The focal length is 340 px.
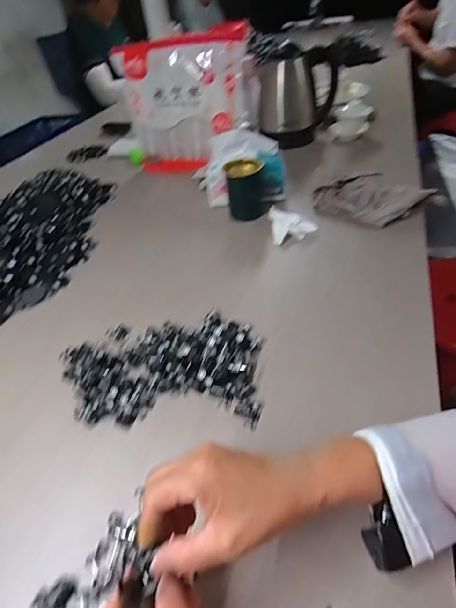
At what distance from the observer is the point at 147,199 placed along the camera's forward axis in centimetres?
78.2

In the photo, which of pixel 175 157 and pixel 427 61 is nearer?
pixel 175 157

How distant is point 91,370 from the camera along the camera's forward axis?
1.462ft

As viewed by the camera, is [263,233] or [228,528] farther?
[263,233]

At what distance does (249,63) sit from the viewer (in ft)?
3.06

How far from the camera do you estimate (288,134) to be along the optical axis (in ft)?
3.08

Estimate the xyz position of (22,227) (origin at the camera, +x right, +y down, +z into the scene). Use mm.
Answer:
(-392, -145, 653)

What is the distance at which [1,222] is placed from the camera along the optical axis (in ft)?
2.13

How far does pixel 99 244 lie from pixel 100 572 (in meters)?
0.54

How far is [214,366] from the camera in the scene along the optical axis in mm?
422

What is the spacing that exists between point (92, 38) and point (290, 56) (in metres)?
1.31

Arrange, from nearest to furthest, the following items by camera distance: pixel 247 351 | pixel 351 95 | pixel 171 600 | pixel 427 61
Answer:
pixel 171 600 → pixel 247 351 → pixel 351 95 → pixel 427 61

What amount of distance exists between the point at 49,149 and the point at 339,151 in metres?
1.00

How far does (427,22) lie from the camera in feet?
4.53

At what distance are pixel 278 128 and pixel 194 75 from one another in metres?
0.28

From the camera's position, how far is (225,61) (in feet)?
2.43

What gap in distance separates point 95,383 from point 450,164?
3.861 ft

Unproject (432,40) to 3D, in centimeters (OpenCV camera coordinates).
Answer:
(84.9, -109.4, 142.1)

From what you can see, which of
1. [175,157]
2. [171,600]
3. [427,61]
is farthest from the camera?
[427,61]

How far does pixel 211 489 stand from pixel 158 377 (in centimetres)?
20.9

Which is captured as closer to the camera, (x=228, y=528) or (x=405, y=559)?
(x=228, y=528)

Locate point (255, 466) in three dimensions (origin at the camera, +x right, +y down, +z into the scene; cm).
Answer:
(2.0, 12.1, 25.5)

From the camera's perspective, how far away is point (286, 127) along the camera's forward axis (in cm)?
92.3
